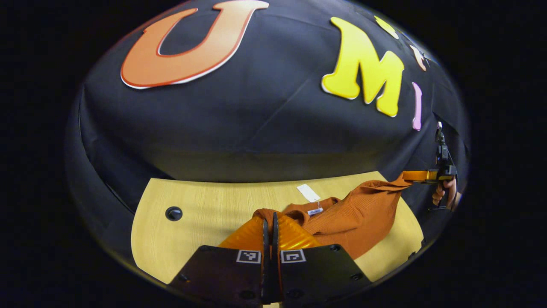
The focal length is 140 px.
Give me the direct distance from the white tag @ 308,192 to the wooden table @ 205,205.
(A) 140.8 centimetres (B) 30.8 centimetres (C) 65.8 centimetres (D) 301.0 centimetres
B
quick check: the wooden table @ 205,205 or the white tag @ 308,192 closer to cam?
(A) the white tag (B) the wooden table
B
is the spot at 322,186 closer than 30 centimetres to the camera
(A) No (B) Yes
A
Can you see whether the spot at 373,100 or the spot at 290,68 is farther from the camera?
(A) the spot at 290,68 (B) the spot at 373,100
B
